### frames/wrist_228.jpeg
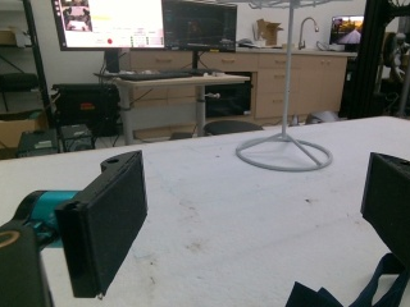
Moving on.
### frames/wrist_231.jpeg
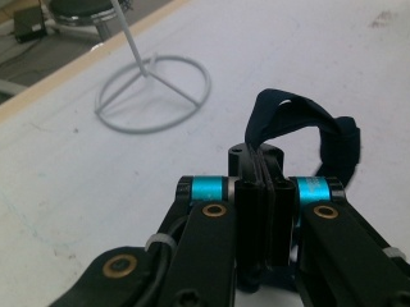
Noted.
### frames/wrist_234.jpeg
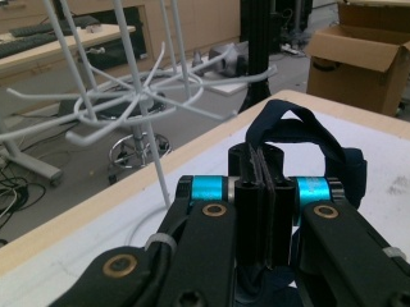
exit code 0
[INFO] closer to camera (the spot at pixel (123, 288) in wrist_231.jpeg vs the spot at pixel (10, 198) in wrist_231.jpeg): The spot at pixel (123, 288) in wrist_231.jpeg.
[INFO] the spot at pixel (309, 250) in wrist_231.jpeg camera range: 6.8 cm.
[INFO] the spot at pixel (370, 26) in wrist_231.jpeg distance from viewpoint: 36.1 cm.
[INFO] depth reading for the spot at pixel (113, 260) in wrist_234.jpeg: 5.9 cm.
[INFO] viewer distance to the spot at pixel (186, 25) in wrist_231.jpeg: 42.9 cm.
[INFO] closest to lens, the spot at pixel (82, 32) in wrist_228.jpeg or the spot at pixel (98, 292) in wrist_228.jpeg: The spot at pixel (98, 292) in wrist_228.jpeg.
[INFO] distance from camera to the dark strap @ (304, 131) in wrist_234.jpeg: 13.6 cm.
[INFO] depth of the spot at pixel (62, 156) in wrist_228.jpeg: 39.8 cm.
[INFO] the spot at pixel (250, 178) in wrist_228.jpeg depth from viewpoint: 32.5 cm.
